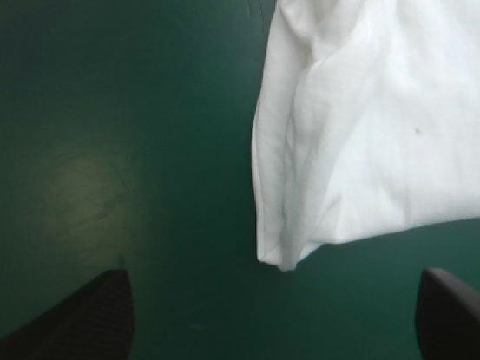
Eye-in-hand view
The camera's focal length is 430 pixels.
What's the sideways correction so the jaws line up with the T-shirt at (382, 130)?
=> Right 0.049 m
Tool frame: the T-shirt at (382, 130)'s up/down offset from the tool axis?
=> Up 0.026 m
What's the forward offset of the T-shirt at (382, 130) from the fingertips along the tool axis?
=> About 0.092 m
